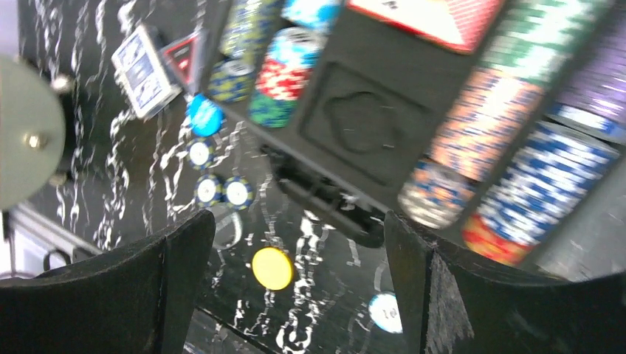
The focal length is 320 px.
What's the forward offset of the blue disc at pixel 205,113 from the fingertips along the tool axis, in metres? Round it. 0.22 m
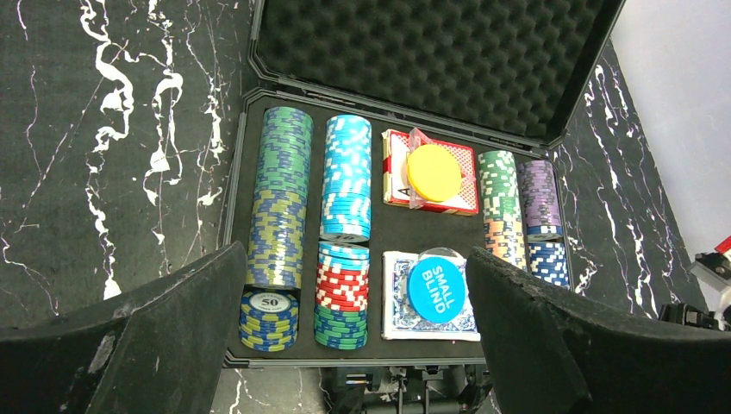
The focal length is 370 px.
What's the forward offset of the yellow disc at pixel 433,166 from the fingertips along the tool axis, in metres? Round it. 0.14 m
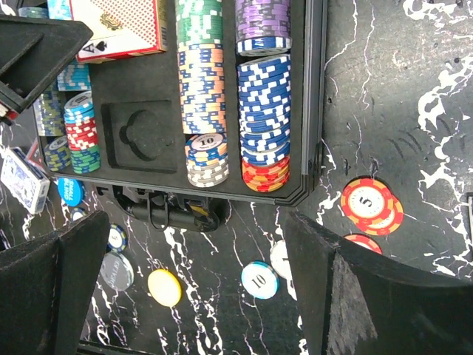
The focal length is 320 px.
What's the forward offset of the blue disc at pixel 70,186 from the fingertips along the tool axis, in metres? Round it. 0.21 m
